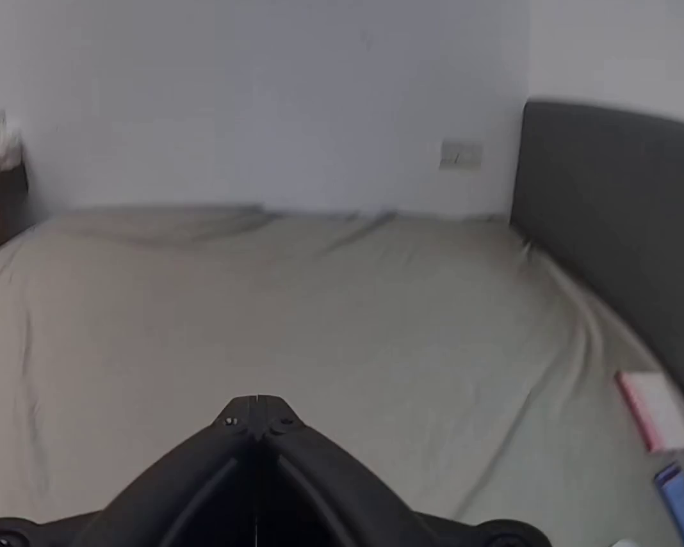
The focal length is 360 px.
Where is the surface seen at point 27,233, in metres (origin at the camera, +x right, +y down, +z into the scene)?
(-1.218, -0.139, 1.050)

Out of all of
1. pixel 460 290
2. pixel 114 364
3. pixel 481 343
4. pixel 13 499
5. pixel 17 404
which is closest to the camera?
pixel 13 499

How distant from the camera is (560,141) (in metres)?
1.043

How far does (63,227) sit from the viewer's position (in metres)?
1.123

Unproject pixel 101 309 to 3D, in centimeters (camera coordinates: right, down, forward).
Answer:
(-54.5, 9.3, 70.8)

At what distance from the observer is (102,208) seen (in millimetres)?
1341

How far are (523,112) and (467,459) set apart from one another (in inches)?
50.78

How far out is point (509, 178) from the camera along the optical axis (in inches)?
55.15

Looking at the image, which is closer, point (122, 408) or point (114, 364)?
point (122, 408)

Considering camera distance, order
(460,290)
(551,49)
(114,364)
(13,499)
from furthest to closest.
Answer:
(551,49), (460,290), (114,364), (13,499)

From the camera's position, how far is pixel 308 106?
1252 mm

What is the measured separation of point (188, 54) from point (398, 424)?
1.377 m

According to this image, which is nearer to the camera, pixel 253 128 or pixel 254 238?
pixel 254 238

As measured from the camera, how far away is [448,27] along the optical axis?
113.3 cm

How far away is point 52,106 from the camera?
1.138m

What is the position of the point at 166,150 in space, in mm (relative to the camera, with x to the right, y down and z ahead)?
(-692, -498, 1287)

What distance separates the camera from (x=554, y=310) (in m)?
0.857

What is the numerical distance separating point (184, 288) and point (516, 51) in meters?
1.455

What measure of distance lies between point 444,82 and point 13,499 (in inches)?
63.54

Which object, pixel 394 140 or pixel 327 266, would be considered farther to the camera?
pixel 394 140

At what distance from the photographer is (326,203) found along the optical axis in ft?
4.654

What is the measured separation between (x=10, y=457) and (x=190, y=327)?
17.06 inches

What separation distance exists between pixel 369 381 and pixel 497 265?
66.6 cm
